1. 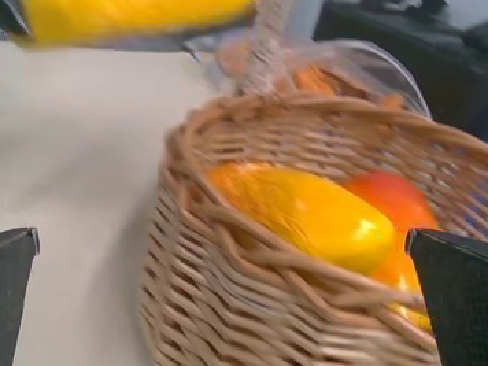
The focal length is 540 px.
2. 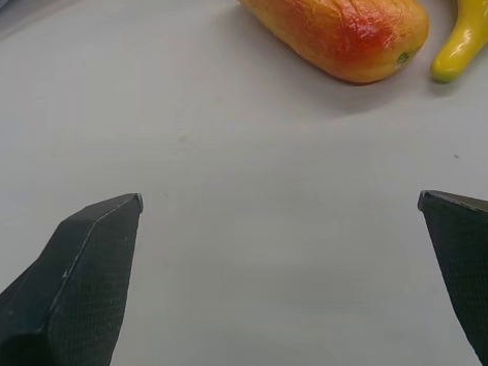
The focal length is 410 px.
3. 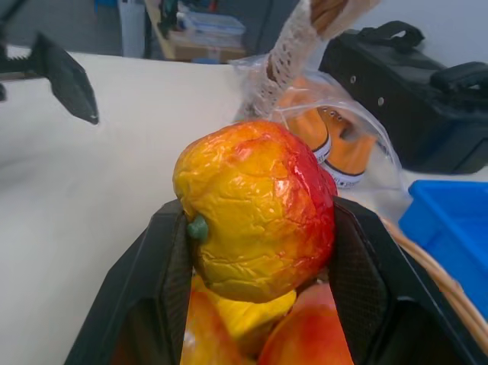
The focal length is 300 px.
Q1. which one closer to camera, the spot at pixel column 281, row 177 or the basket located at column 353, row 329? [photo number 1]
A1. the basket located at column 353, row 329

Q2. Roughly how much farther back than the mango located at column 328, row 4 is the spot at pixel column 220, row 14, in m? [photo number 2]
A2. 0.067 m

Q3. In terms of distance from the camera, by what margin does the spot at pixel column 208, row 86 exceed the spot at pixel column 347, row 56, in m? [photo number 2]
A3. 0.037 m

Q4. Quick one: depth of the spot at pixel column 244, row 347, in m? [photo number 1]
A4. 0.206 m

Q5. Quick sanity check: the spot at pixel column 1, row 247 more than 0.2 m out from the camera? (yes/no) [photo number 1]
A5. no

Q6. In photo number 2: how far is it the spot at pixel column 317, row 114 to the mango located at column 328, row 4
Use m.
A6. 0.047 m

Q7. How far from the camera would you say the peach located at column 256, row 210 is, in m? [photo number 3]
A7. 0.073 m

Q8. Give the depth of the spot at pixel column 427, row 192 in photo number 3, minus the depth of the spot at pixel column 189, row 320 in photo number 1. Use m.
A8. 0.121 m

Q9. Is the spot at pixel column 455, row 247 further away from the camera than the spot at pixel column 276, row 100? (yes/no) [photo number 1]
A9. no

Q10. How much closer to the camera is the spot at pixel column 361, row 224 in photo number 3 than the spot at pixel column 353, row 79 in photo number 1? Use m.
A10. 0.452 m

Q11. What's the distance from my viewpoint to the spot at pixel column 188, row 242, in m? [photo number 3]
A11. 0.083 m

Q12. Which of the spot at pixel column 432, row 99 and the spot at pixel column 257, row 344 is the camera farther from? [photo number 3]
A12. the spot at pixel column 432, row 99

